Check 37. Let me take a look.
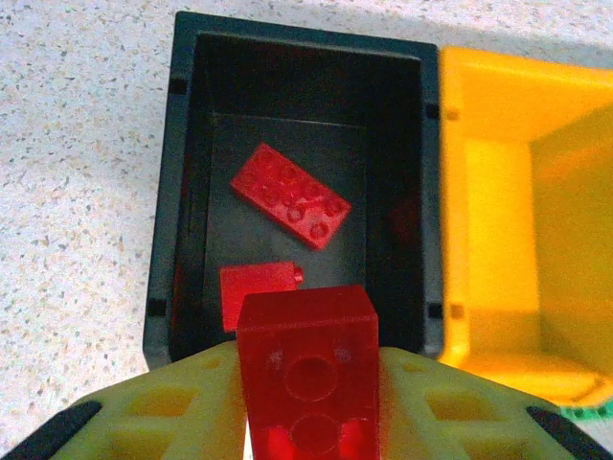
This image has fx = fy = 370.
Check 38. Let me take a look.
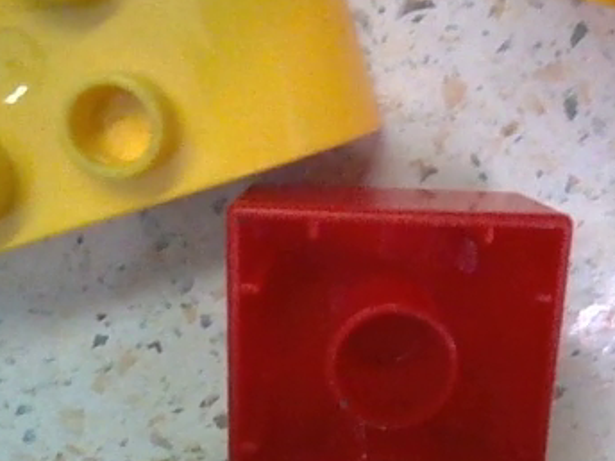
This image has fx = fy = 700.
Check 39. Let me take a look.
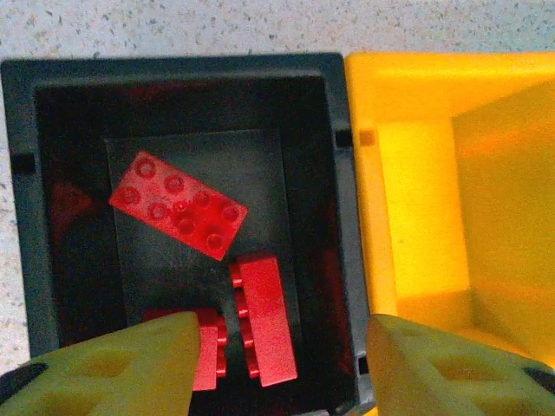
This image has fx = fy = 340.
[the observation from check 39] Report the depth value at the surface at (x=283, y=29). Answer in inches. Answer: 8.2 inches
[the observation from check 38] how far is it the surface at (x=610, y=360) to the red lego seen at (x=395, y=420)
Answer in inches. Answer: 1.5 inches
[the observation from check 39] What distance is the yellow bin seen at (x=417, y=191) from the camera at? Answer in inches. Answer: 8.8 inches
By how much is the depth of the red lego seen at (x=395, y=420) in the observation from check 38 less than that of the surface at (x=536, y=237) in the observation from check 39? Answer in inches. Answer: 4.5 inches
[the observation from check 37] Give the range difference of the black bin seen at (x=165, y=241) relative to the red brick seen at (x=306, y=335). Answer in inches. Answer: 2.6 inches
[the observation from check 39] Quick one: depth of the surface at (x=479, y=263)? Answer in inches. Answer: 8.6 inches
